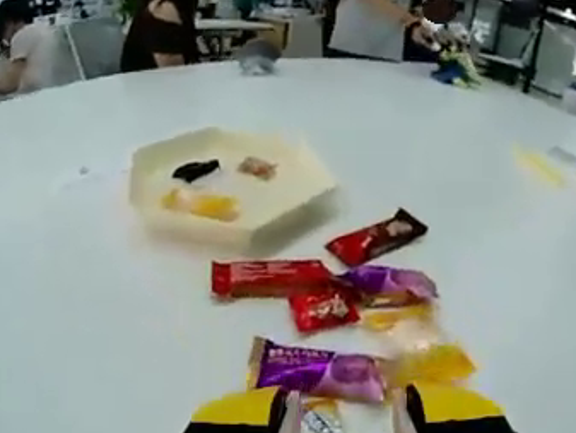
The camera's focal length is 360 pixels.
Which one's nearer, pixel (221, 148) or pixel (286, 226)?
pixel (286, 226)

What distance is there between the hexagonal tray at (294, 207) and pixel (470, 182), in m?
0.291

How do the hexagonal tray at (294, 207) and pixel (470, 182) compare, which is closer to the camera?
hexagonal tray at (294, 207)

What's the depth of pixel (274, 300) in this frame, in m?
0.250

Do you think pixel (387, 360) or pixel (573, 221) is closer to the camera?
pixel (387, 360)

